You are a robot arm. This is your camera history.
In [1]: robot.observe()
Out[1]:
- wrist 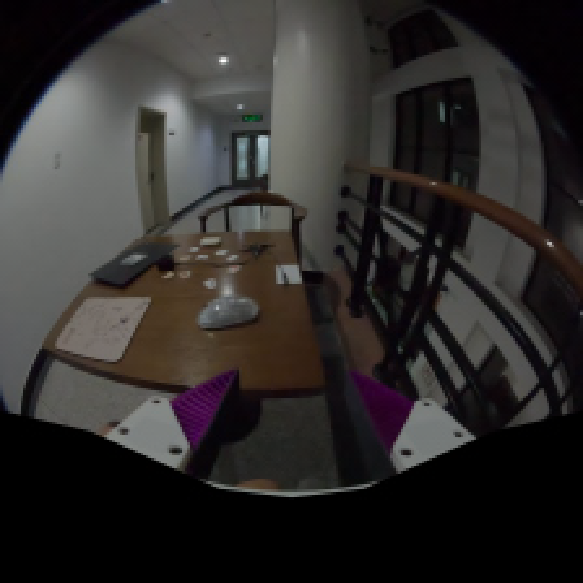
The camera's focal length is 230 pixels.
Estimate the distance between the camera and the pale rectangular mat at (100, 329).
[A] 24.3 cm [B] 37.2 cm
B
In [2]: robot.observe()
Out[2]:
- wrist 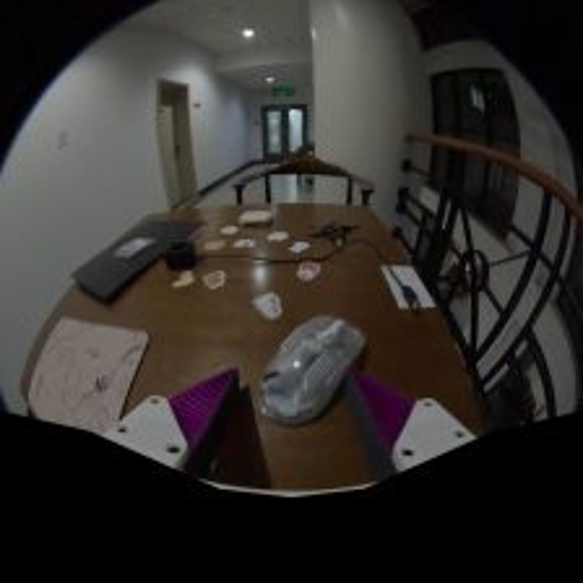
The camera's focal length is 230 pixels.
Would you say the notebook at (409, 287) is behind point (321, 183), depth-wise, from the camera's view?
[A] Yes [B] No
B
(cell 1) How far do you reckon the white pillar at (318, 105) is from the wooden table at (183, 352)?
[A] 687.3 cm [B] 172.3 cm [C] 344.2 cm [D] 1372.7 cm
B
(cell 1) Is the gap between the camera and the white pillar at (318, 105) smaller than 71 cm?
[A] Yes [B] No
B
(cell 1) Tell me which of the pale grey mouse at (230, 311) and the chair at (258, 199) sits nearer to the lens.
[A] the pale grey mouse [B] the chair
A
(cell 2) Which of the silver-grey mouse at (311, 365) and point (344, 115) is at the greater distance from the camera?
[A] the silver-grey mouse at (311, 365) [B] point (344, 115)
B
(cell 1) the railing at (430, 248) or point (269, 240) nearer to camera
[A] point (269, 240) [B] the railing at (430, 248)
B
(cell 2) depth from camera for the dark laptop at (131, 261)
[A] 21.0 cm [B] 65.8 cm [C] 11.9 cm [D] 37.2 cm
D
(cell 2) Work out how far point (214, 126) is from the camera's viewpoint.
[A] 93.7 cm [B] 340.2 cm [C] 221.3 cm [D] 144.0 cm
B
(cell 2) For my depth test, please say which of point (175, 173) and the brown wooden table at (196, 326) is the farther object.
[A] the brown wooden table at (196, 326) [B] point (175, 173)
B
